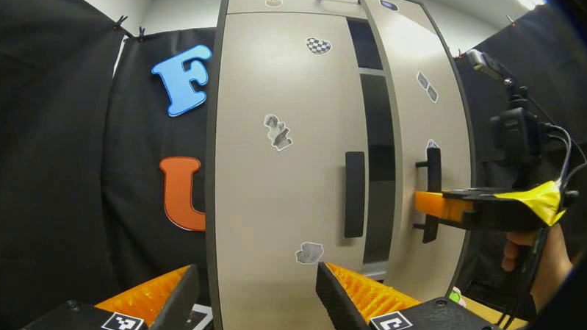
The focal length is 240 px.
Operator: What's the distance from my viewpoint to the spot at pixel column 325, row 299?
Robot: around 4.9 inches
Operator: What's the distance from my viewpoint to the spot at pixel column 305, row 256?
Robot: around 13.4 inches
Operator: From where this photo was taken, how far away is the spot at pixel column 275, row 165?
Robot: around 13.4 inches
